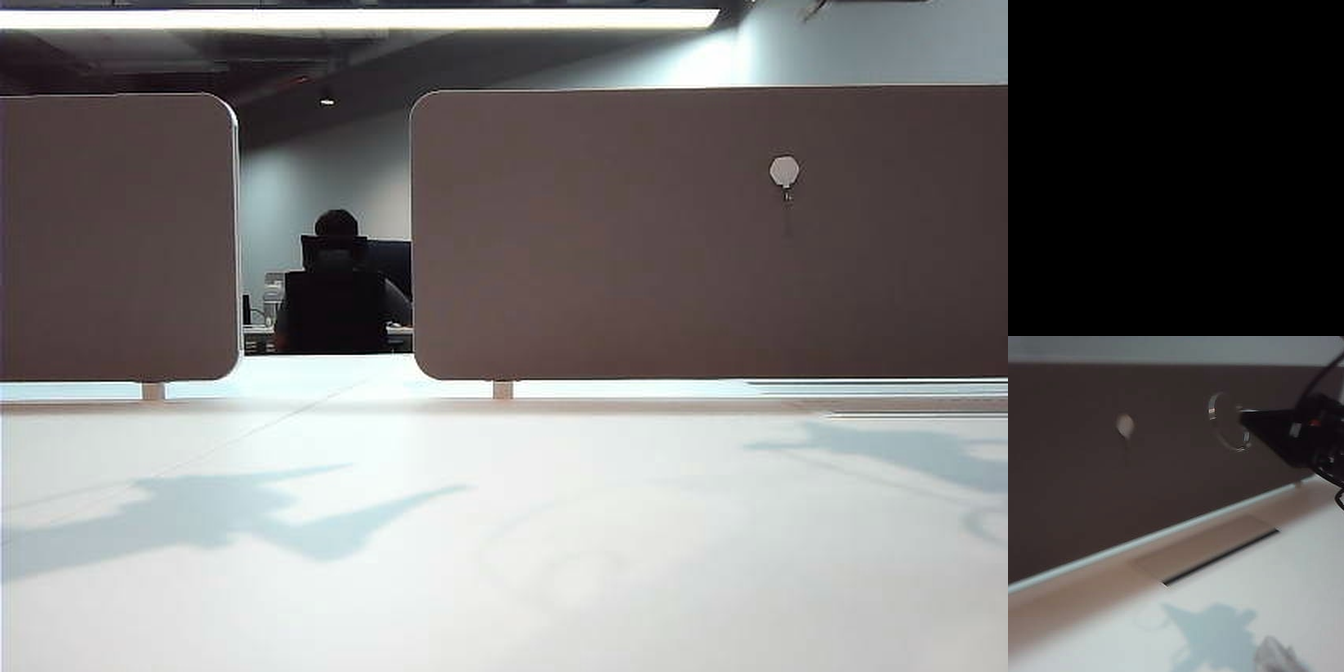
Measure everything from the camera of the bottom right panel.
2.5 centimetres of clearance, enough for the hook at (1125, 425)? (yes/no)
No.
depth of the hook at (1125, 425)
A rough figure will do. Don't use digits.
Sixty-one centimetres.
